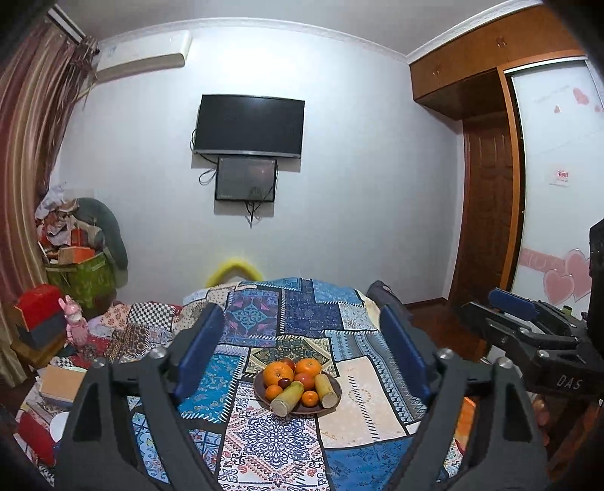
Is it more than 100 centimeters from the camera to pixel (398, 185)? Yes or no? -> Yes.
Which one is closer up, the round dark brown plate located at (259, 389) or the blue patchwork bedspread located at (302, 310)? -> The round dark brown plate.
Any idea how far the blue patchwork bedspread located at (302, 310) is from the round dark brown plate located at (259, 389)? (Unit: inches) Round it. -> 15 inches.
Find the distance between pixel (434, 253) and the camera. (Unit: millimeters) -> 2044 millimeters.
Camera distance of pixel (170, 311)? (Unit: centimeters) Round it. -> 90 centimeters.
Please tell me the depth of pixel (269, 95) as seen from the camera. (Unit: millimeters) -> 1413 millimeters.
